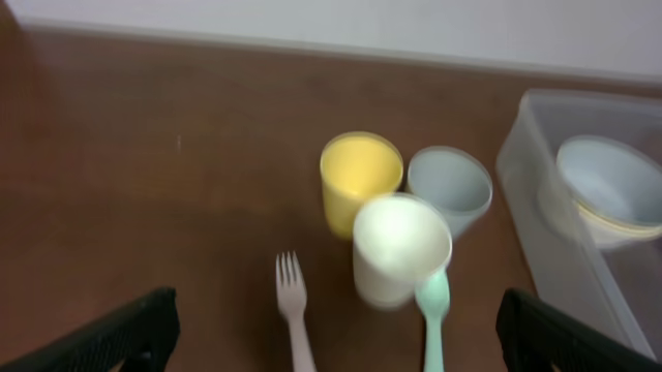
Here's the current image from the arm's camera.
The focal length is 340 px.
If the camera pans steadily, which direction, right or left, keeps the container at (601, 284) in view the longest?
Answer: right
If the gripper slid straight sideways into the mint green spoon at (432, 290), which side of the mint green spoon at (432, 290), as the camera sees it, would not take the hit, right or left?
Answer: right
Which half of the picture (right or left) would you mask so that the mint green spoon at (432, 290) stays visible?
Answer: left
